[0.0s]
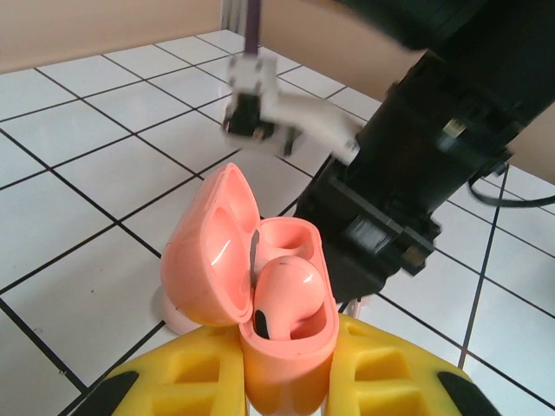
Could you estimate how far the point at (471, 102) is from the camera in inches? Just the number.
5.4
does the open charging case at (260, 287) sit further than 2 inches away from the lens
yes
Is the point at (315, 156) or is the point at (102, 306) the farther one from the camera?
point at (315, 156)
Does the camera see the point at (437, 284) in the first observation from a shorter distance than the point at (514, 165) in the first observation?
yes
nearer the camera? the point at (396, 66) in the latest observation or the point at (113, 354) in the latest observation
point at (113, 354) in the latest observation
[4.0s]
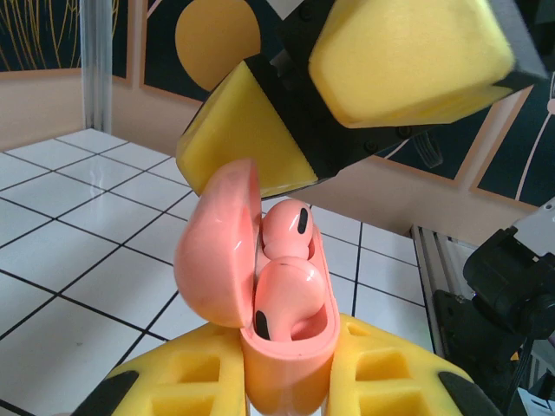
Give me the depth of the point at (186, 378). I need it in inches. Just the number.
2.7
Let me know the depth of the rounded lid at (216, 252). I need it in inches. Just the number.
2.4
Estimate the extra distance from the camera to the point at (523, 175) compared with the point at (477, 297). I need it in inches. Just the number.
8.8
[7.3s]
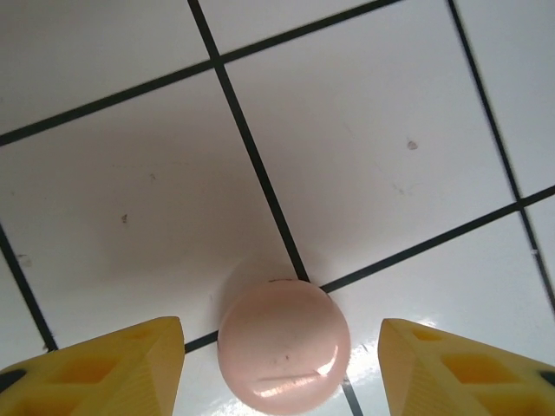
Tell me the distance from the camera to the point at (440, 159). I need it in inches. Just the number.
5.6
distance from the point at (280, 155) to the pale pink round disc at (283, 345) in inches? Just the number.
2.8
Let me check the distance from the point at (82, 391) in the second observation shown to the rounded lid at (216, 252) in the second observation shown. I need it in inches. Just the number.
11.3
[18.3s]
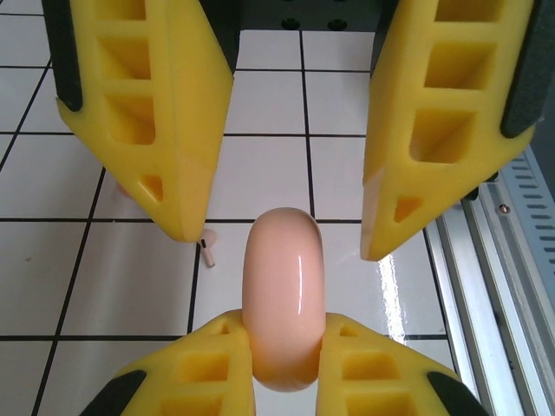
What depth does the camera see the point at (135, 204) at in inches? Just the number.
12.3
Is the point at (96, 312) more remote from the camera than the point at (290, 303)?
yes
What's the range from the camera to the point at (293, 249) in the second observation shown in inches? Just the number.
3.2
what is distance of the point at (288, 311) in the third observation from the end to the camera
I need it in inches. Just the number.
2.7
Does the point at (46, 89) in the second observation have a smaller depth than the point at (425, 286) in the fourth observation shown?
no
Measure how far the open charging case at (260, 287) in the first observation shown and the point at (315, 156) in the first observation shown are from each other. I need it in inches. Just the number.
15.2
